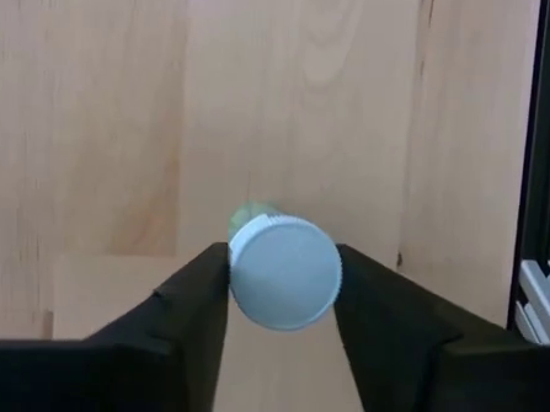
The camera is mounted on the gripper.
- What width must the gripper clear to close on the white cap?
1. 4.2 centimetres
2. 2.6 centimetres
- 2. 2.6 centimetres
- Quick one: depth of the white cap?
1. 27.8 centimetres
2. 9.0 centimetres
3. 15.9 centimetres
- 2. 9.0 centimetres
